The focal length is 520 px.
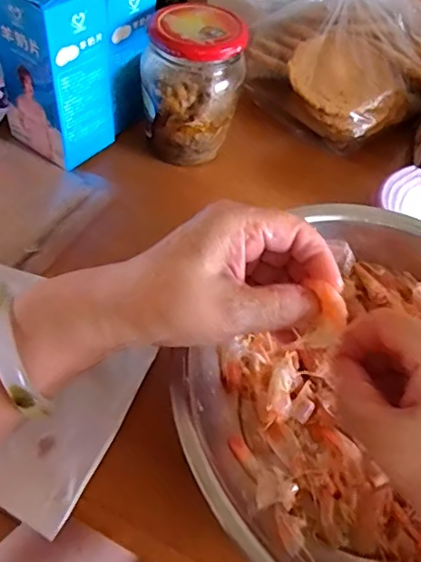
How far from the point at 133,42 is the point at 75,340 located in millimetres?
286

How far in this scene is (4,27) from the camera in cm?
38.0

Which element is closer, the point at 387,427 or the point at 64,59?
the point at 387,427

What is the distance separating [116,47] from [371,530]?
392mm

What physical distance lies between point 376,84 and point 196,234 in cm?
32.0

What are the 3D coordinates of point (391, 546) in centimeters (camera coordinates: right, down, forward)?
(10.4, 15.0, 33.4)

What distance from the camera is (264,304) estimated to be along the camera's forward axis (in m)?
0.26

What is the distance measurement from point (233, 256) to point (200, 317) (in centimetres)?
3.5

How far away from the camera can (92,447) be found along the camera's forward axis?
1.122 ft

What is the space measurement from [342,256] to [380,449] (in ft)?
0.60

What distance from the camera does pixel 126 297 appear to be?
0.857 ft

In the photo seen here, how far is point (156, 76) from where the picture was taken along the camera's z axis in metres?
0.42

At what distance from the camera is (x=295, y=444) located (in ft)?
1.17

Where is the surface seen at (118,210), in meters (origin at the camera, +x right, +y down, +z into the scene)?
(-0.083, -0.064, 0.459)

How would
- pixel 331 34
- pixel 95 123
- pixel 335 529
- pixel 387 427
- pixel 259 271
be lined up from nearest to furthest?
pixel 387 427, pixel 259 271, pixel 335 529, pixel 95 123, pixel 331 34

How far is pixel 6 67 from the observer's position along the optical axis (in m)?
0.41

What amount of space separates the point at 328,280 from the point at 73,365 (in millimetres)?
142

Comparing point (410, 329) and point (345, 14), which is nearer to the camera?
point (410, 329)

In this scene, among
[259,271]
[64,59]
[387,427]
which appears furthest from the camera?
[64,59]

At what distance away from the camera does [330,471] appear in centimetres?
34.7

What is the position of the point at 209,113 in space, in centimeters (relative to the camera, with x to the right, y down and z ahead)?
(-0.1, -14.6, 43.6)

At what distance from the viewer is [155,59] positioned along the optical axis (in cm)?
41.9

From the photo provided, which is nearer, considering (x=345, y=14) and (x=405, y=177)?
(x=405, y=177)
